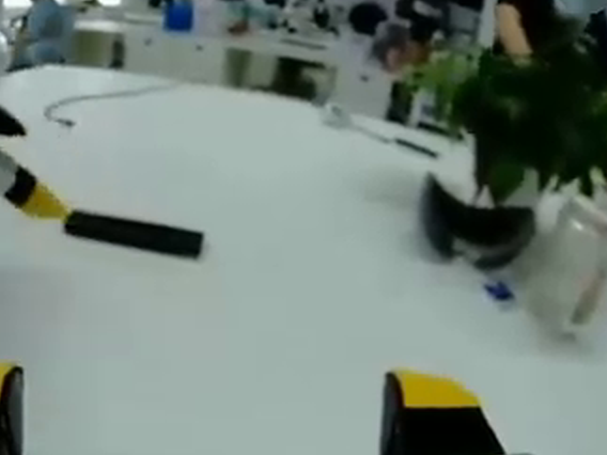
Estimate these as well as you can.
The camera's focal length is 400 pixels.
The segment joining the remote control located at 134,235 and the surface at 160,440 has a length of nine inches.
The photo places the remote control located at 134,235 at a depth of fifteen inches.
Measured point to point, the surface at 393,220 and the surface at 232,15 are one hundred twenty-four inches apart.
The distance separating the surface at 94,55 and the surface at 190,341 is roughly one hundred thirty-two inches.
